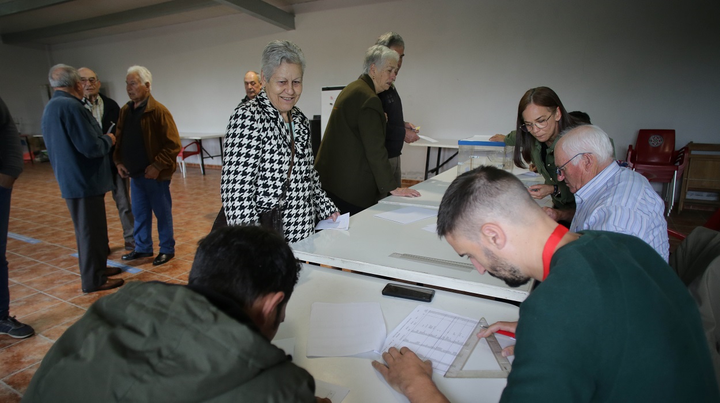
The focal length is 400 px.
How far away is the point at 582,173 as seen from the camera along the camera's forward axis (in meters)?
1.59

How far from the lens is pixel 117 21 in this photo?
7875 mm

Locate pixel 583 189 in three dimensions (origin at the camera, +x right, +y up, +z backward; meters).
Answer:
(0.88, 0.05, -1.58)

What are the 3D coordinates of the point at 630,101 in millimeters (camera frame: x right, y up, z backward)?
(3637, 1344, -5387)

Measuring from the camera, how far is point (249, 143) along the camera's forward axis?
158 centimetres

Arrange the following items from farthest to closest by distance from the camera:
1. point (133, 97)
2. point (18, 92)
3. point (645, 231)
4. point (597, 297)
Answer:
point (18, 92)
point (133, 97)
point (645, 231)
point (597, 297)

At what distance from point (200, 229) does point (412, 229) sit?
3200 mm

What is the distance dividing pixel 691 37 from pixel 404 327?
6.05m

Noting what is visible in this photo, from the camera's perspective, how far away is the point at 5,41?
9.99m

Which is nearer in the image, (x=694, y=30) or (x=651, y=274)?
(x=651, y=274)

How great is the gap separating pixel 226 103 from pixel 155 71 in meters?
2.13

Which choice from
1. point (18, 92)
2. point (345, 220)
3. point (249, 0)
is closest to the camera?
point (345, 220)

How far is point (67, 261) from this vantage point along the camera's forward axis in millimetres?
3518

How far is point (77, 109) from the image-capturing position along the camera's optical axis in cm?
265

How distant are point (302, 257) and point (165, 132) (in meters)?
2.38

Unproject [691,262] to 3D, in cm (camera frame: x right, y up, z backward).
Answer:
(115, -21, -139)

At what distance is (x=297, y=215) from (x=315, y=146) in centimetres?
527

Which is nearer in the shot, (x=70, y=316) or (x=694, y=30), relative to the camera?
(x=70, y=316)

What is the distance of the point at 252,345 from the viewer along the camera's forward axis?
1.77ft

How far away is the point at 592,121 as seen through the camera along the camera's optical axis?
5.68 meters

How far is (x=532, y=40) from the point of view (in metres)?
5.75

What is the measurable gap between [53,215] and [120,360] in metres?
5.86

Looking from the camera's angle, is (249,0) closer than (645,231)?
No
